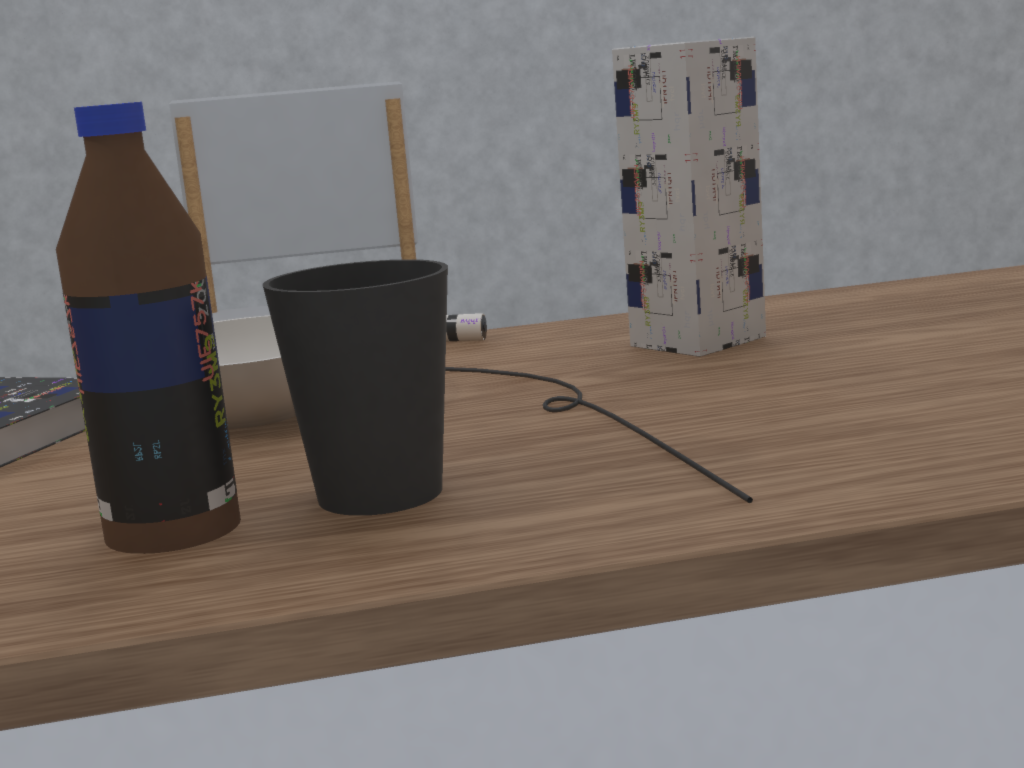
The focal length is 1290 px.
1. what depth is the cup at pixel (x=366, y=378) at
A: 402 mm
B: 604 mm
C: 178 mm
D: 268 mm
B
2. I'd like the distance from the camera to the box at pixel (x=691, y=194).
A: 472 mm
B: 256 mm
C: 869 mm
C
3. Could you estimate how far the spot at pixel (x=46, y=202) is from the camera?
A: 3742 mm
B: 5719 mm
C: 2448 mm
A
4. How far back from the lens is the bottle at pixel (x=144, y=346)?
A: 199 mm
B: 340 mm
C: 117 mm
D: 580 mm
D
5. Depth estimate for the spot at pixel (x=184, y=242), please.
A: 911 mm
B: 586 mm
B
